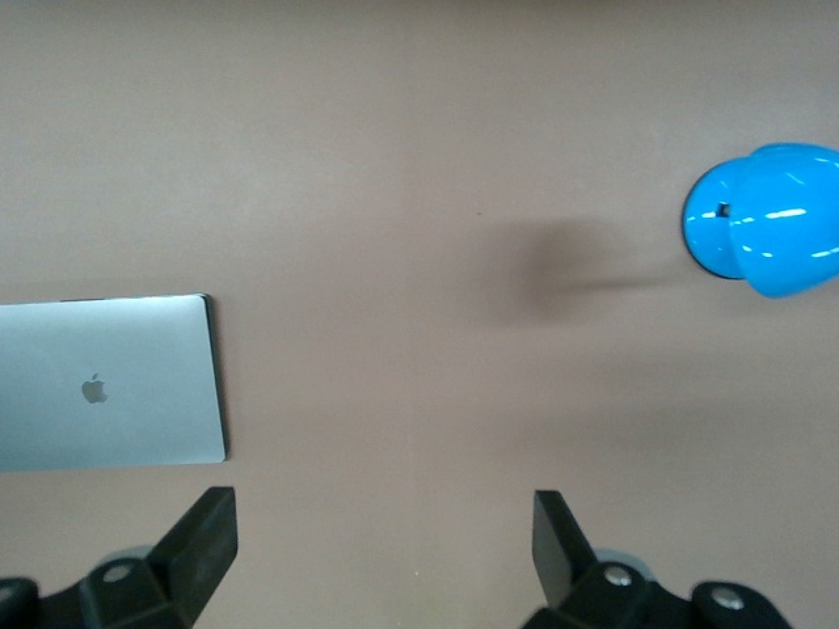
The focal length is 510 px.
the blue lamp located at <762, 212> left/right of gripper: right
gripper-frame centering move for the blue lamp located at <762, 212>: right 10.2 in; up 4.4 in
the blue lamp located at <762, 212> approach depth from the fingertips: 8.4 in
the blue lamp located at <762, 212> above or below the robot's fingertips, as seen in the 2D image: above
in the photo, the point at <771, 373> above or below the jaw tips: above
